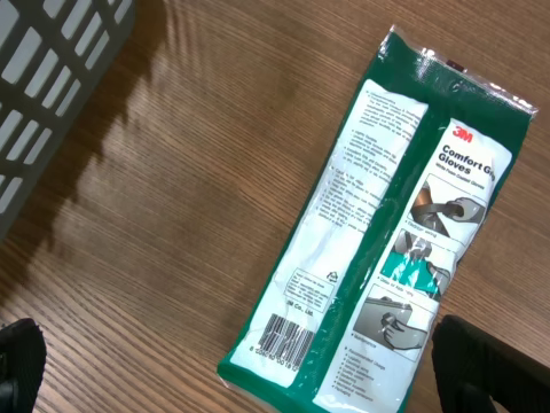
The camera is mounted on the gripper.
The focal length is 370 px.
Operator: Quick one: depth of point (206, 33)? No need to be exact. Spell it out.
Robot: twenty-nine centimetres
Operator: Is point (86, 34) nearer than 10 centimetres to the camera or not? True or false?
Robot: false
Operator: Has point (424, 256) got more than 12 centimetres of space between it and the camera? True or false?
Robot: true
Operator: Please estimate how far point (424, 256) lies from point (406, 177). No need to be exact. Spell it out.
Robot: six centimetres
